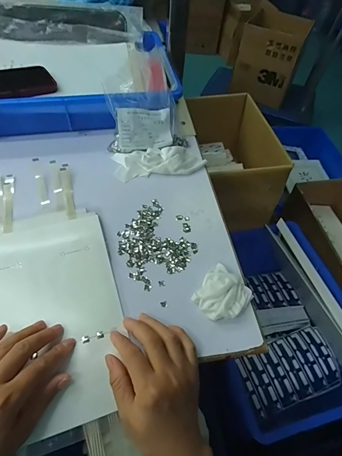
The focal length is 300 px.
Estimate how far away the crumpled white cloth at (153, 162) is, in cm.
53.2
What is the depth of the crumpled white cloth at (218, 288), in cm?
38.5
